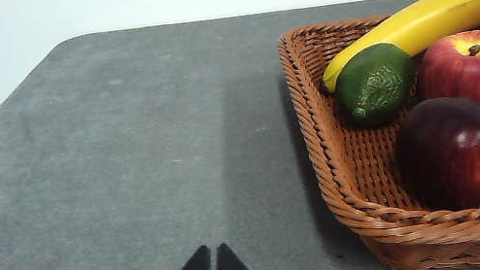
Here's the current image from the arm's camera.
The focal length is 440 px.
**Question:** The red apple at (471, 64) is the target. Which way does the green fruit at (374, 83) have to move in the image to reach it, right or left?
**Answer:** right

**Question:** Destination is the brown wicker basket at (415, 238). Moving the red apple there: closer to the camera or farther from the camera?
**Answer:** closer

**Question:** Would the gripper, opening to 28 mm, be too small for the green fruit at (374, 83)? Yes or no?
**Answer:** yes

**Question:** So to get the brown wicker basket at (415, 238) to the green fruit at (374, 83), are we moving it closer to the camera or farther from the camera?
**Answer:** farther

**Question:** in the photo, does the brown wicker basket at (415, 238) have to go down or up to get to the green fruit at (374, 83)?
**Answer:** up

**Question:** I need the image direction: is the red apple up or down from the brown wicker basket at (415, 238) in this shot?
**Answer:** up

